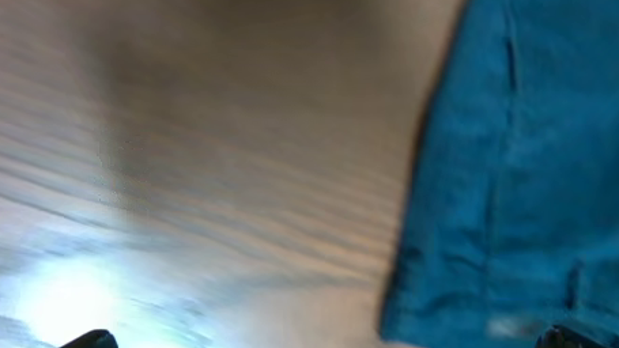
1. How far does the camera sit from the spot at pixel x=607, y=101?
Depth: 279 mm.
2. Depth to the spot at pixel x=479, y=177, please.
I'd estimate 254 mm.
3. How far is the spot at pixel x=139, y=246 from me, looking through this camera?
Estimated at 201 mm.
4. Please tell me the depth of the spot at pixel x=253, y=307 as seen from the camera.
It's roughly 219 mm from the lens.
